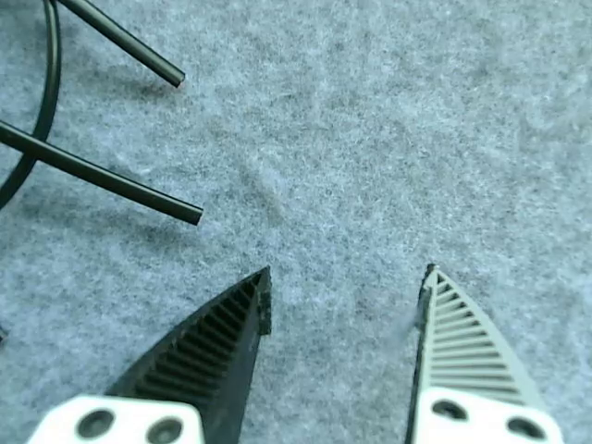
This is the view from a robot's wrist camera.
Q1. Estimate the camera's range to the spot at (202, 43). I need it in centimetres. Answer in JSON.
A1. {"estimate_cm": 12.9}

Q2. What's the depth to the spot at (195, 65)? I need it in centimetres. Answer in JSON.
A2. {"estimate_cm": 12.9}

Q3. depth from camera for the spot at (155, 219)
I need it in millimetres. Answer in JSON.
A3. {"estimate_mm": 127}

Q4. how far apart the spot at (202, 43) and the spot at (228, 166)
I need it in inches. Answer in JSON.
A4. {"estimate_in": 1.5}

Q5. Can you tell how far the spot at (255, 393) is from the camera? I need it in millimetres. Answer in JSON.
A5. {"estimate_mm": 128}

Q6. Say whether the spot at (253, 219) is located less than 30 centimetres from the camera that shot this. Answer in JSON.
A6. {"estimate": true}

